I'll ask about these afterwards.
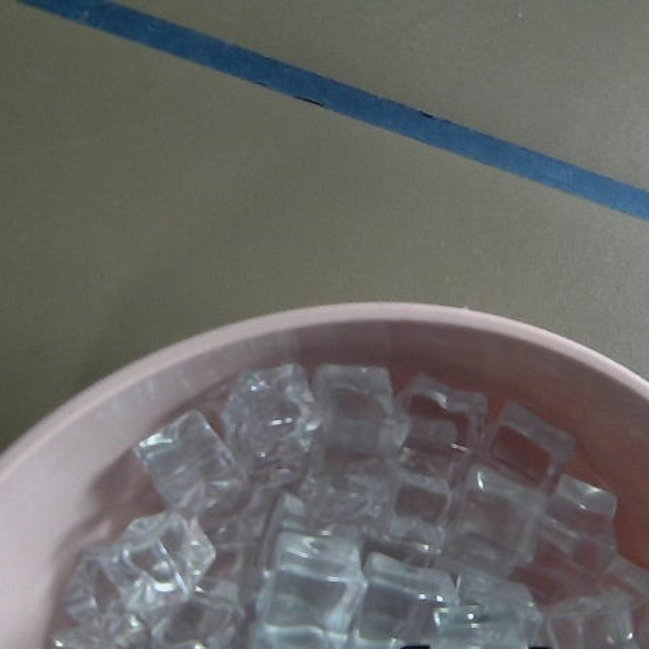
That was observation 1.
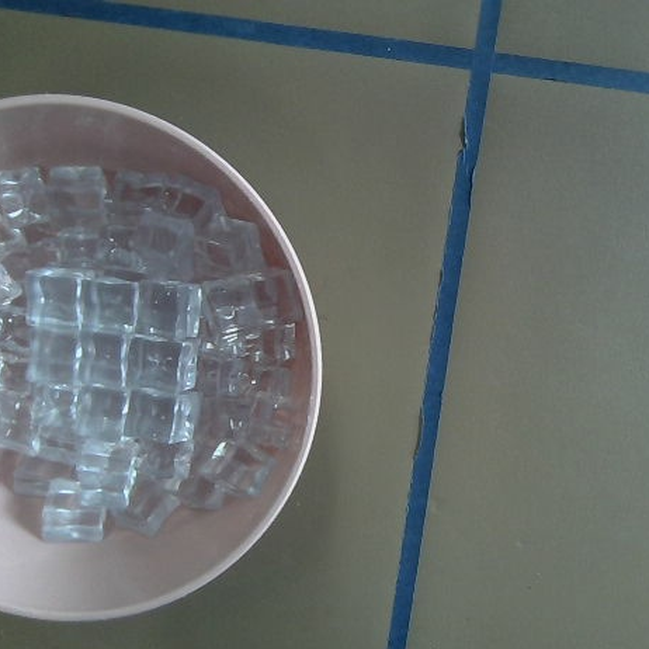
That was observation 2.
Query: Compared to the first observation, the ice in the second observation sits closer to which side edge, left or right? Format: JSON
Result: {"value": "left"}
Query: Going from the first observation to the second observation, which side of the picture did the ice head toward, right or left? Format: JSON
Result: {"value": "left"}
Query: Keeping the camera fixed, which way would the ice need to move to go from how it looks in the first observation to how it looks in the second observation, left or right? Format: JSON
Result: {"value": "left"}
